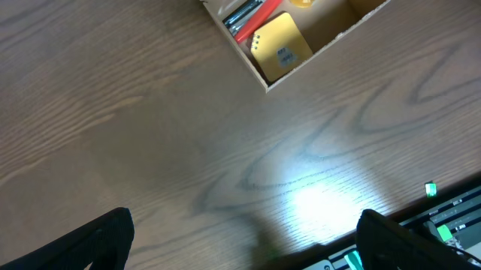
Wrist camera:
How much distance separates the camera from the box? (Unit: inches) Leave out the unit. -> 14.9
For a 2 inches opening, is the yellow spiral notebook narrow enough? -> No.
